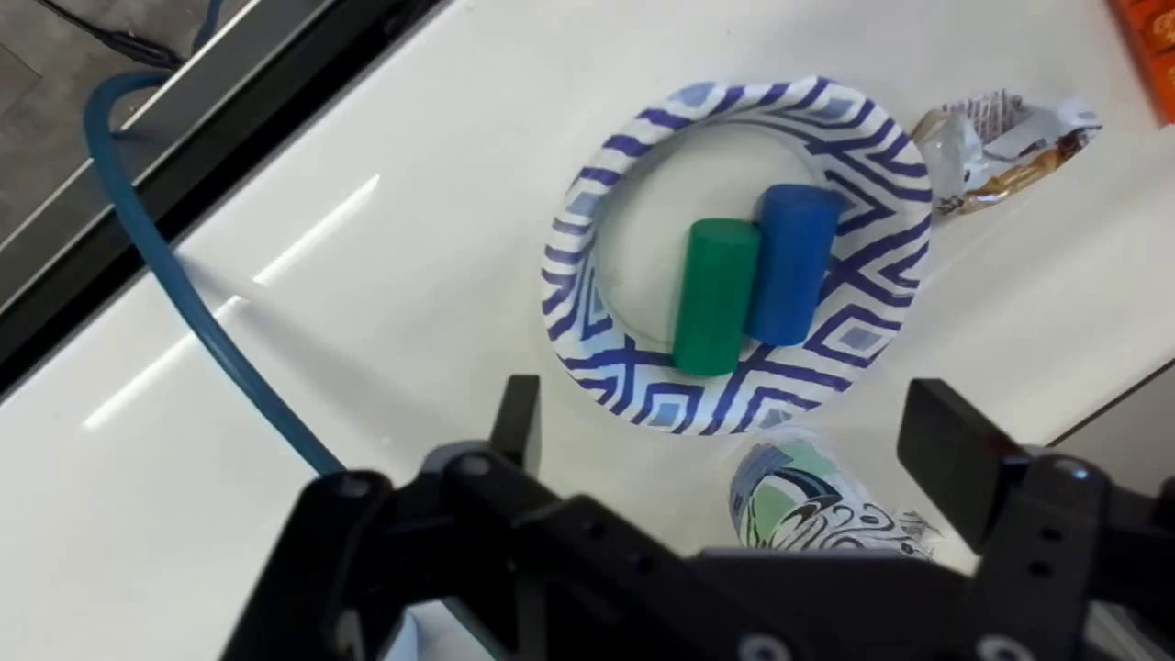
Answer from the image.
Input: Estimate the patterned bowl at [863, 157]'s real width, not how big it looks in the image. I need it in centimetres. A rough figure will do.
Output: 15 centimetres
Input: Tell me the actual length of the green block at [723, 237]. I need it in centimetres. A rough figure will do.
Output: 7 centimetres
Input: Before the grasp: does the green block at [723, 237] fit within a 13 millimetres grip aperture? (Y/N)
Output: N
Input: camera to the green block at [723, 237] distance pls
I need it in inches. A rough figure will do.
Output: 10 inches
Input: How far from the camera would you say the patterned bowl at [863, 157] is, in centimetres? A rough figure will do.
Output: 25 centimetres
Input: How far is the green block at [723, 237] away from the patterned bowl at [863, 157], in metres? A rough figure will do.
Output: 0.06 metres
